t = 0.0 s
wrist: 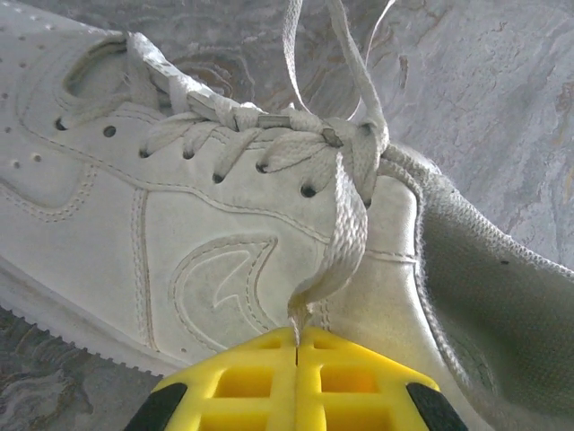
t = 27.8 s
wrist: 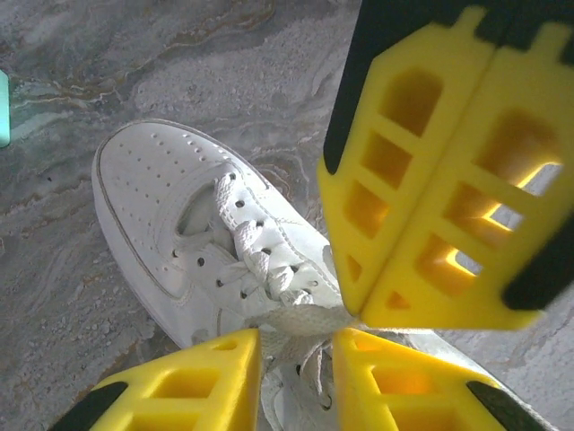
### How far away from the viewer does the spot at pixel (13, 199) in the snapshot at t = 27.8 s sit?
It's 23.1 centimeters away.

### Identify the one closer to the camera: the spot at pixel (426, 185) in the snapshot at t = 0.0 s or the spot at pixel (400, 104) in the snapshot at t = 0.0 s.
I'd say the spot at pixel (426, 185) in the snapshot at t = 0.0 s.

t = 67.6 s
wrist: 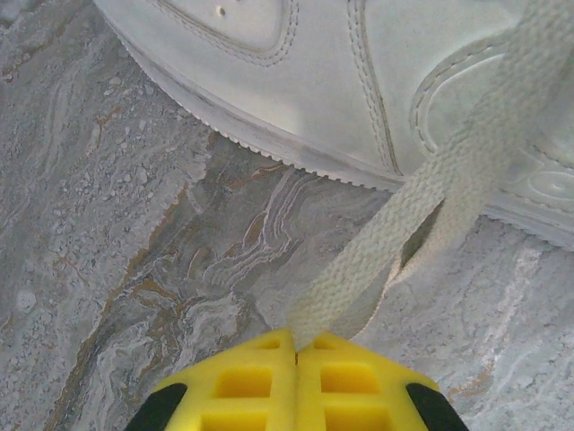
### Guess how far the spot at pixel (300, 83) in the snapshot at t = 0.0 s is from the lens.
Roughly 20.8 centimeters from the viewpoint.

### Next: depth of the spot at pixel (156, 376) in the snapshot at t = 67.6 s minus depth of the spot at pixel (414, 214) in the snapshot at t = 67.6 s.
The spot at pixel (156, 376) in the snapshot at t = 67.6 s is farther by 8.4 centimeters.

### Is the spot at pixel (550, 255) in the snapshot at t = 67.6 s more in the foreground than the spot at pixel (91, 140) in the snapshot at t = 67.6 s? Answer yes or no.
Yes.

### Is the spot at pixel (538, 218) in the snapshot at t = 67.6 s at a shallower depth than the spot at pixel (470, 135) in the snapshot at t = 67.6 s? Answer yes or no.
No.

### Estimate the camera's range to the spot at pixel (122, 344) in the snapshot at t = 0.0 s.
Roughly 11.0 centimeters.

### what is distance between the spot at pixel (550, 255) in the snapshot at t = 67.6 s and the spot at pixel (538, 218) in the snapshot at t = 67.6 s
I get 3.6 centimeters.

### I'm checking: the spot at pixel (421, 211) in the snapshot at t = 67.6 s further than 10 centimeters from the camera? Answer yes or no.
No.

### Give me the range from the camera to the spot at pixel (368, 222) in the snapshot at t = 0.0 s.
I'd say 8.2 centimeters.

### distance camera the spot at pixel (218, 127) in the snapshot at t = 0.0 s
Close to 10.3 centimeters.

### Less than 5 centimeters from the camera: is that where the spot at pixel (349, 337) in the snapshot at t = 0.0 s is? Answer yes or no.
No.

